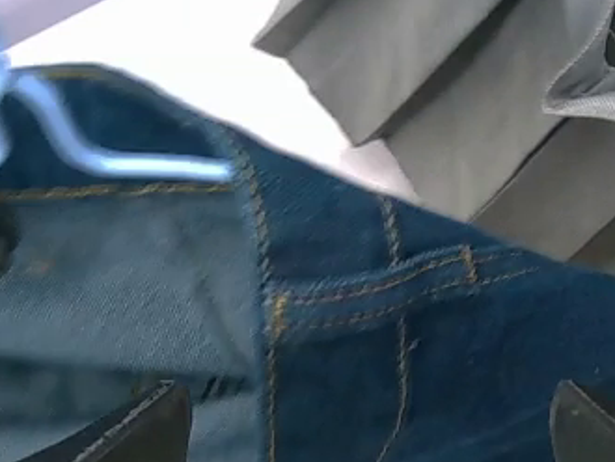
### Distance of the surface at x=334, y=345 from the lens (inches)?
6.6 inches

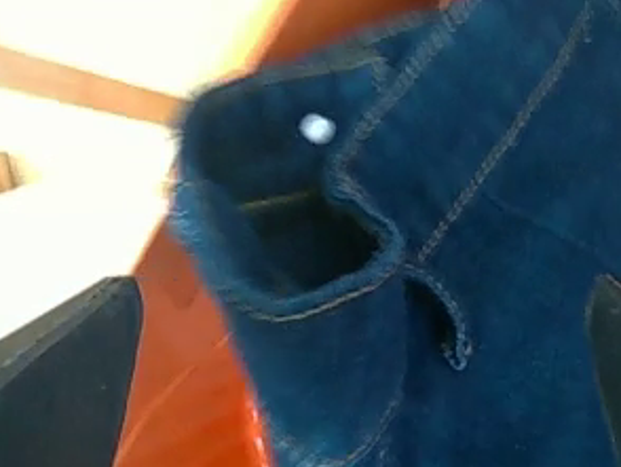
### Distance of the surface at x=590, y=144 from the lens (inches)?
9.7 inches

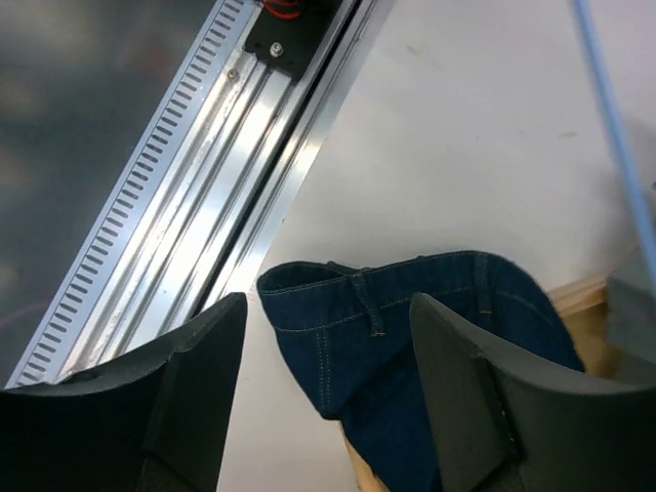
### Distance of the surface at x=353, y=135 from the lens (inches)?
17.6 inches

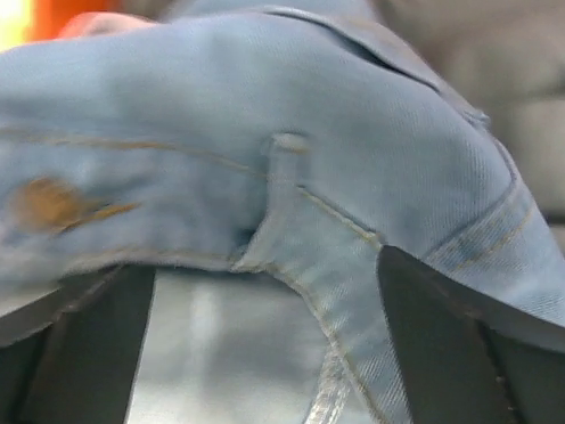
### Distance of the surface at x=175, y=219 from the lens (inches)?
5.2 inches

